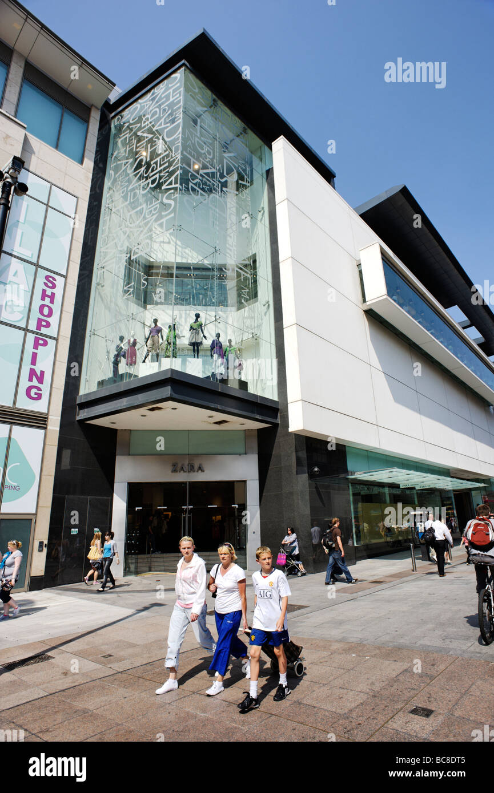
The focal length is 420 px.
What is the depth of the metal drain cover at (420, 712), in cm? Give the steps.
Edge pixels: (411, 709), (431, 714)
Physical size ≈ 19.9 cm
Apparent size = sqrt((431 - 411)^2 + (714 - 709)^2) = 21 px
Depth = focal length * physical size / apparent size = 420 * 19.9 / 21 = 398.0 cm
